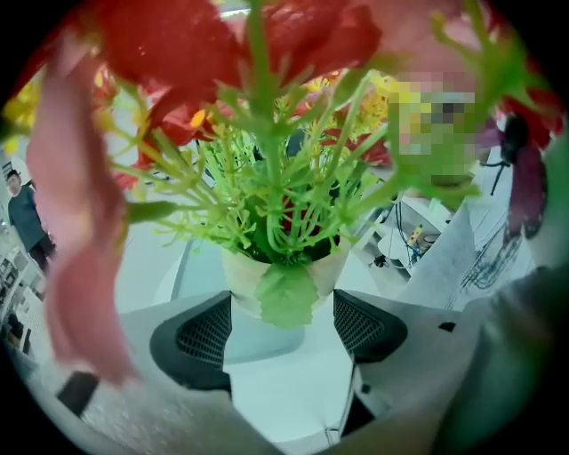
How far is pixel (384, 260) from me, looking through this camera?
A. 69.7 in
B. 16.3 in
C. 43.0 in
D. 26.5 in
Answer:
C.
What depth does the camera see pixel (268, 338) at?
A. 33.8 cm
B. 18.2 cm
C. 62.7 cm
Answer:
B.
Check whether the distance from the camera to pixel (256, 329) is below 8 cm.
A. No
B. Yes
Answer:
A.
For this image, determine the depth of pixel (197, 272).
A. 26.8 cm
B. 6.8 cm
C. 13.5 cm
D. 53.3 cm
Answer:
A.
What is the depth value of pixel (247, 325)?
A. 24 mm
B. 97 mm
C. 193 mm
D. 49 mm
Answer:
C.
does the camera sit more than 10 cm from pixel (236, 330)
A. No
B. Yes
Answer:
B.
